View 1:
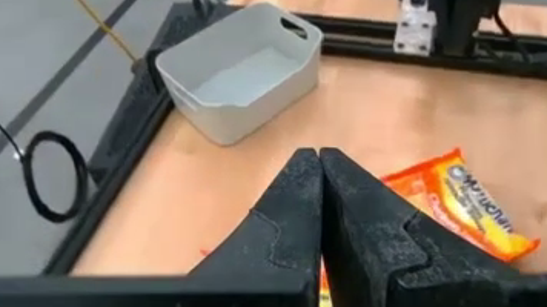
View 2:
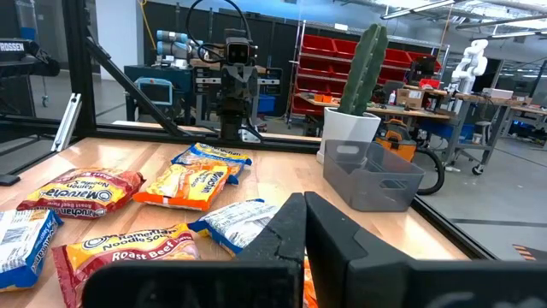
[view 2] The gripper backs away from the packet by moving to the right.
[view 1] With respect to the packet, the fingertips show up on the left side of the frame.
